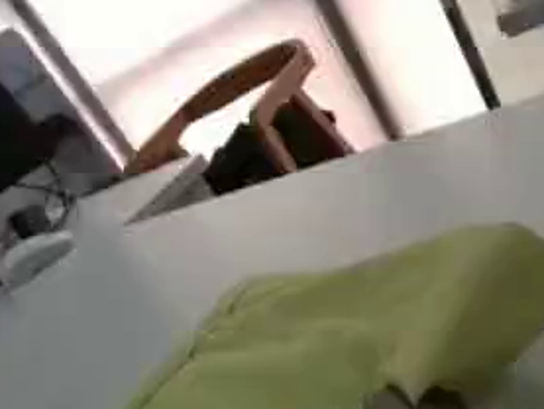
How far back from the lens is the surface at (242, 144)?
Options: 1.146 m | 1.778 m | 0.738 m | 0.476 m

1.778 m

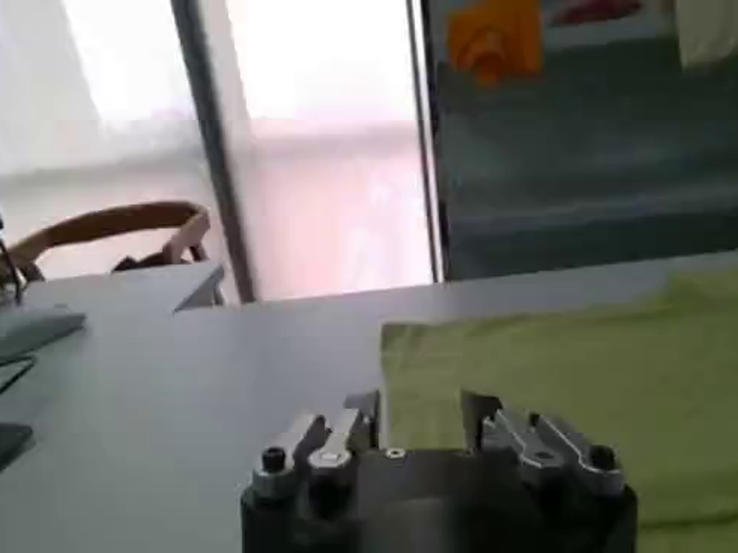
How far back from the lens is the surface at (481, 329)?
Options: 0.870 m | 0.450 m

0.450 m

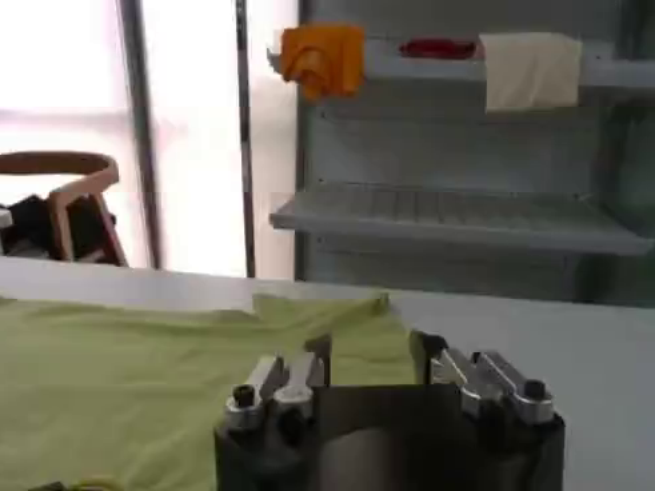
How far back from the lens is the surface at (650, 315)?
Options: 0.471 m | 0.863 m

0.471 m

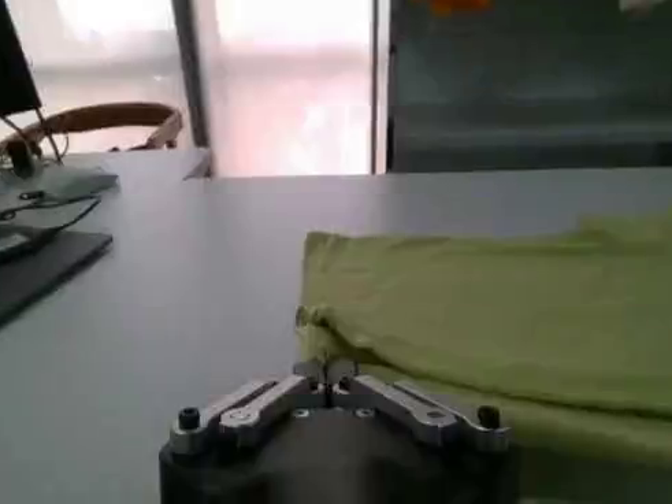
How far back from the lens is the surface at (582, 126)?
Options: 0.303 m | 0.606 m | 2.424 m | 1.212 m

1.212 m

